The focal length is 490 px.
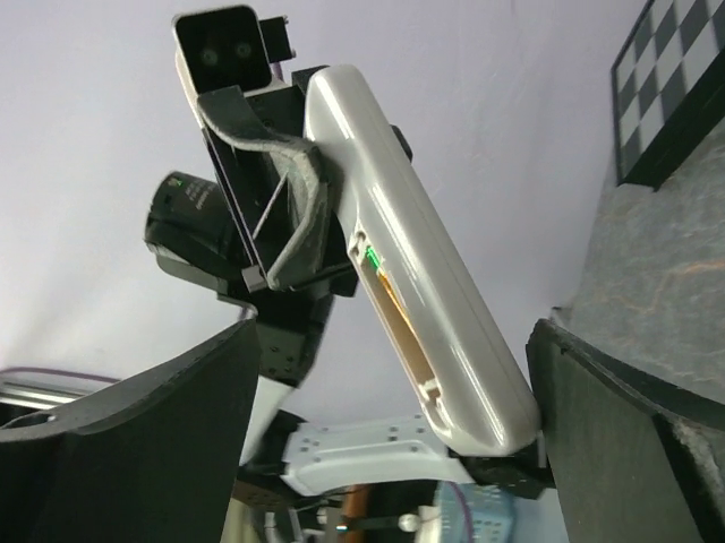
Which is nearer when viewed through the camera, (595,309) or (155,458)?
(155,458)

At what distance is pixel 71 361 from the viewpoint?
34.75 inches

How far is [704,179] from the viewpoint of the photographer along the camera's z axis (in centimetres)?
36.9

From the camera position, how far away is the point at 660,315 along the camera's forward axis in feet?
1.33

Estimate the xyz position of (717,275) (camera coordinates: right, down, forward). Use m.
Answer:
(0.257, 0.003, 0.334)

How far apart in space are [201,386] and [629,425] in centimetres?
8.4

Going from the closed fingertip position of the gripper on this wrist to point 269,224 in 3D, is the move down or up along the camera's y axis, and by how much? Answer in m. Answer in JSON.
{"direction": "up", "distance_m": 0.037}

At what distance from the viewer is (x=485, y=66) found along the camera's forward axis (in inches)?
25.67

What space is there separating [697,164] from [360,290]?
477 millimetres

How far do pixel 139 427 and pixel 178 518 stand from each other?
27 millimetres

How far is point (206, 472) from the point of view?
11.0 centimetres

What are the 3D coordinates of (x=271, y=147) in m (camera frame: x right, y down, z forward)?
(-0.033, -0.045, 0.181)

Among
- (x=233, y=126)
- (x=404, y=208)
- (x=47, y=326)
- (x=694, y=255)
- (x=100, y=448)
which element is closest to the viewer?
(x=100, y=448)

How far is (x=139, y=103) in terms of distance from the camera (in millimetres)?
736

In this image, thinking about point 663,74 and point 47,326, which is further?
point 47,326

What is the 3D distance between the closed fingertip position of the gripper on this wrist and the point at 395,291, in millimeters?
12

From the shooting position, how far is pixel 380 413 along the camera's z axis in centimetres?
80.8

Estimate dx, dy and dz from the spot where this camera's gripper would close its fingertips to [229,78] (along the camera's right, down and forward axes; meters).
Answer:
(-0.080, -0.121, 0.118)

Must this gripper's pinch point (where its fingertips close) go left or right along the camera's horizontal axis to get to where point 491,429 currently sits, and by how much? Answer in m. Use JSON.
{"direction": "right", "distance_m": 0.025}

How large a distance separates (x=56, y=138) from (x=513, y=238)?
0.70m

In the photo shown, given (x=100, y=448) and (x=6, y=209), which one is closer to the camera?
(x=100, y=448)

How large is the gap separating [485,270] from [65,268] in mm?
678

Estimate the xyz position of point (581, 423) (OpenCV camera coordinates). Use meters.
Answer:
(0.047, 0.033, 0.102)

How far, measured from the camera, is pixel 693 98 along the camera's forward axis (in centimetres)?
34.4

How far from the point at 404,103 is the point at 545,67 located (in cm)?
19.4

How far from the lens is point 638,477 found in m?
0.08

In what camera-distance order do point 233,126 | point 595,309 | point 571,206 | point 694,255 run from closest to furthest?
point 233,126, point 694,255, point 595,309, point 571,206
